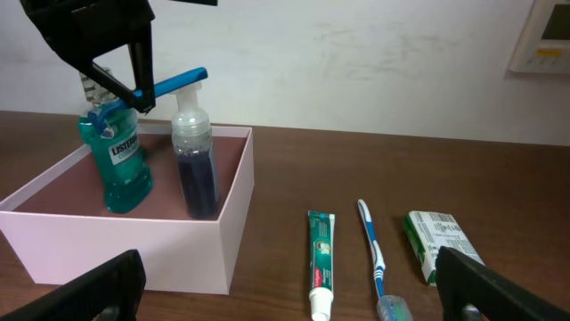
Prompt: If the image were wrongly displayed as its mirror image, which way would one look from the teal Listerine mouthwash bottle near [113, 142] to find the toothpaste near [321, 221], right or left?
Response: left

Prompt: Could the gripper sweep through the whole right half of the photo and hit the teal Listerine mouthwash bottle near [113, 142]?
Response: no

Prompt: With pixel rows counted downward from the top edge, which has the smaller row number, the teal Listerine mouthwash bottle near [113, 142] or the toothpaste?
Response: the teal Listerine mouthwash bottle

